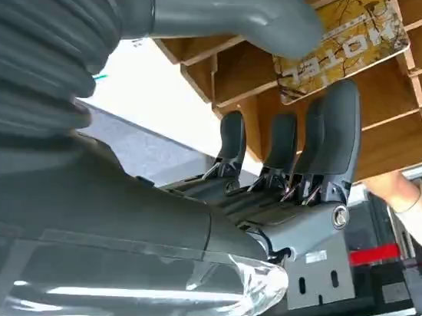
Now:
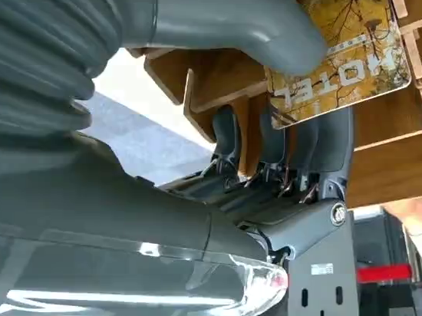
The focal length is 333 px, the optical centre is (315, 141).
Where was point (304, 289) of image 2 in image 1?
[301, 277]
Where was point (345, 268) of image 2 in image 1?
[337, 251]
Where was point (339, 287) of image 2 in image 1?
[333, 271]
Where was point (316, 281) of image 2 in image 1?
[311, 268]
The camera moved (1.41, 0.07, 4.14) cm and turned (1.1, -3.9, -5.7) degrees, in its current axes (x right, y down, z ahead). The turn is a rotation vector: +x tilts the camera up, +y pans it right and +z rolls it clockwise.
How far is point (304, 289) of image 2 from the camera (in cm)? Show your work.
In image 1: (301, 277)
Lens distortion: small
With the camera's turn undone = (301, 277) rotated by (-1.1, 3.9, 5.7) degrees = (310, 283)
Parallax in x = 310 - 304 = 6 px, too small to triangulate
Depth ~ 97.7 cm
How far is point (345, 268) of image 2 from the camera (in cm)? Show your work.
In image 1: (337, 251)
Lens distortion: small
With the camera's turn undone = (337, 251) rotated by (-1.1, 3.9, 5.7) degrees = (349, 262)
Parallax in y = 262 - 268 = -6 px, too small to triangulate
Depth ~ 98.7 cm
